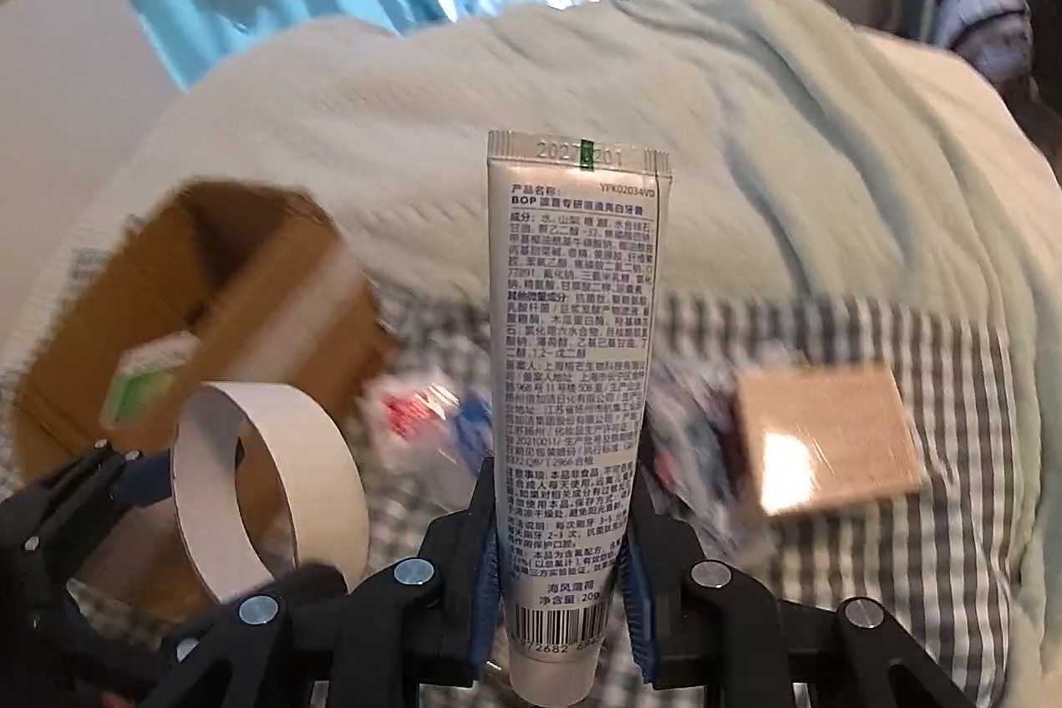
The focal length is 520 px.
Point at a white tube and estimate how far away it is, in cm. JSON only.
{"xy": [572, 209], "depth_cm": 7.4}
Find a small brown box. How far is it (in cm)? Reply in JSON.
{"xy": [252, 269], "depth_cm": 24.6}
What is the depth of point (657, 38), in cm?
54.1
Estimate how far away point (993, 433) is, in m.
0.254
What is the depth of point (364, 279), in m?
0.329
